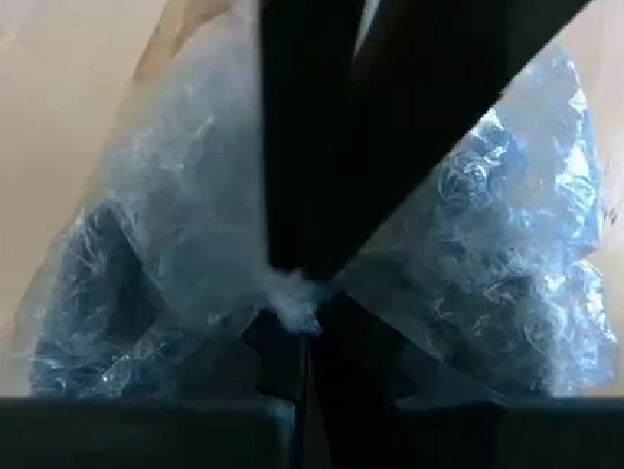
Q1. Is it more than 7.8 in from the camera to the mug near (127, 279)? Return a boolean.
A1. false

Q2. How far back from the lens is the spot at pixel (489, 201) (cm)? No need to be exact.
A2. 10 cm

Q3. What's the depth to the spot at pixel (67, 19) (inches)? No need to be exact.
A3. 5 in

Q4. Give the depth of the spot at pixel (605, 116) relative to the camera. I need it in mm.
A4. 164 mm

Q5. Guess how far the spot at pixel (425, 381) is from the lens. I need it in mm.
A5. 63 mm

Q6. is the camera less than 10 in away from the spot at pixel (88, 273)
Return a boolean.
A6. true

